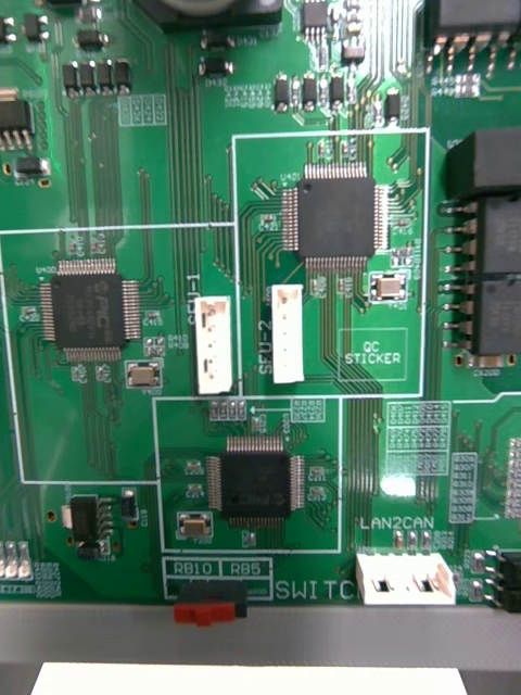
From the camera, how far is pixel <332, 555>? 6.2 cm or so.
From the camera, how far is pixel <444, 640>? 6.3 cm or so.
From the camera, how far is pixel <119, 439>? 6.1 cm or so.
